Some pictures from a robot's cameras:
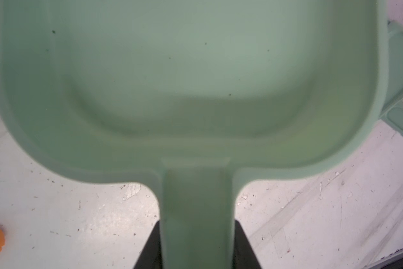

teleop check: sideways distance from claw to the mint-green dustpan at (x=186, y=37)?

left 5 mm

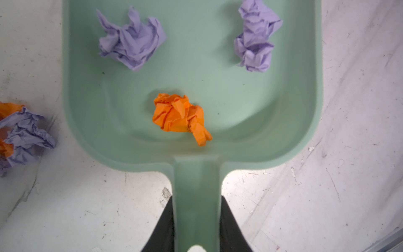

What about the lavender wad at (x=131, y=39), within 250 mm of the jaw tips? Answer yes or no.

yes

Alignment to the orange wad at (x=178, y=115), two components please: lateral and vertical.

left 12 mm, up 49 mm

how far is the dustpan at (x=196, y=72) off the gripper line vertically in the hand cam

up 73 mm

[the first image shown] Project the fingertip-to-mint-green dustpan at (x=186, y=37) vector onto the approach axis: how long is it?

43 mm

